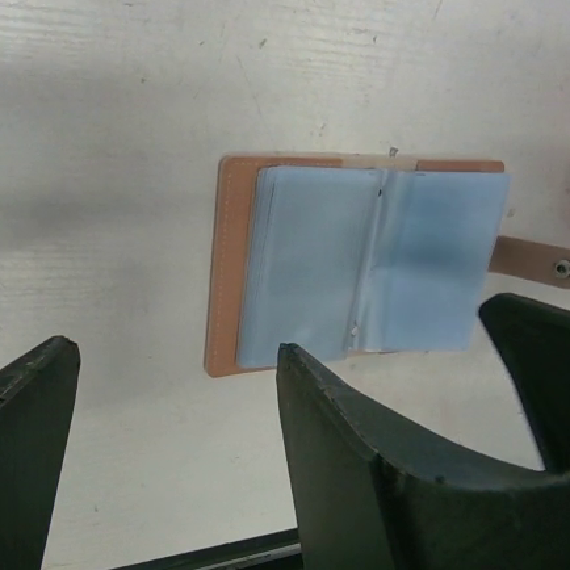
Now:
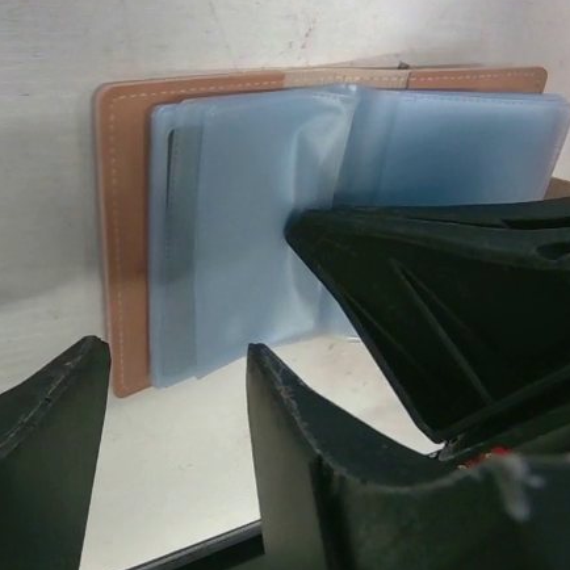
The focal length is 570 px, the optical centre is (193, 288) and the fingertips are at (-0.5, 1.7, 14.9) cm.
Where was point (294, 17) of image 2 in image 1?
[313, 116]
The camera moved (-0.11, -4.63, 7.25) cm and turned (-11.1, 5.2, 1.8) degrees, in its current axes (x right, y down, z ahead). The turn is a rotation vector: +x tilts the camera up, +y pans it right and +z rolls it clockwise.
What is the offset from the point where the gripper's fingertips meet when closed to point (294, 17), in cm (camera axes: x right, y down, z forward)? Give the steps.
In image 1: (313, 116)
Lens distortion: small
With the camera's turn undone = (313, 116) rotated by (11.1, -5.2, -1.8) degrees = (260, -13)
Disparity in x = 260 - 294 = -34 px
Pixels from centre = 260 - 193 = 67 px
Depth = (focal length * move right - pixels from centre * move ahead) / disparity = (570 * (-0.11) - 67 * 7.25) / (-34) = (-62.7 - 485.75) / (-34) = -548.45 / (-34) = 16.1 cm
Right of the camera = (x - centre x) * depth / focal length = (294 - 193) * 16.1 / 570 = 2.9 cm
Down from the camera = (y - centre y) * depth / focal length = (17 - 288) * 16.1 / 570 = -7.7 cm
Offset = (right, down, depth) - fingertips = (2.9, -7.7, 16.1) - (-0.5, 1.7, 14.9) = (3.4, -9.4, 1.2) cm
Between the fingers? no
